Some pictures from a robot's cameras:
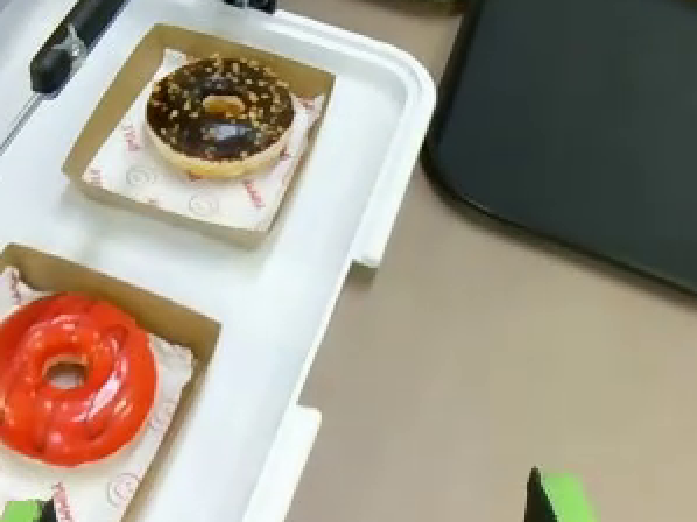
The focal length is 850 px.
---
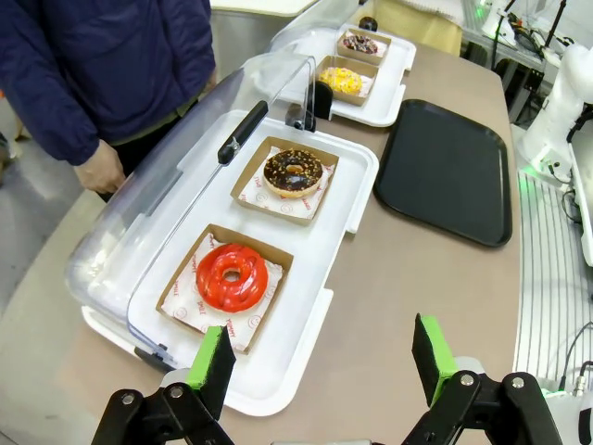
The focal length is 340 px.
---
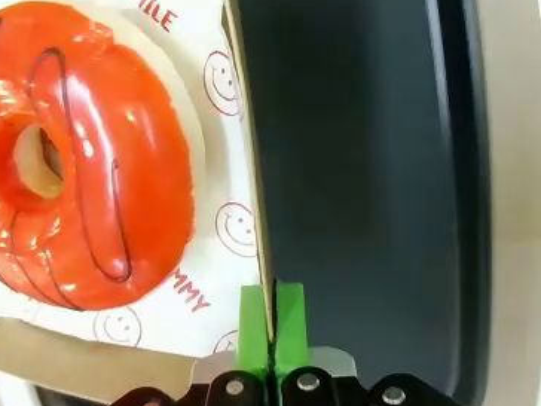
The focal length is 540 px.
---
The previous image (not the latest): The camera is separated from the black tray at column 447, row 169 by 59.6 cm.
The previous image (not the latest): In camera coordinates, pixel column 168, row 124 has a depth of 70.0 cm.
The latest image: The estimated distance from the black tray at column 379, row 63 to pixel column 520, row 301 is 12.3 cm.
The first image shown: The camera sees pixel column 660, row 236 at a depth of 56.7 cm.
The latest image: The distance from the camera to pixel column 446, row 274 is 23.3 cm.
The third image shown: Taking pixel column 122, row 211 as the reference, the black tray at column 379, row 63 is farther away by 8.7 cm.
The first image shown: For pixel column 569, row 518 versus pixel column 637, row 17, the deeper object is pixel column 637, row 17.
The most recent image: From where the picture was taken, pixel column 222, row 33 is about 12.8 cm away.
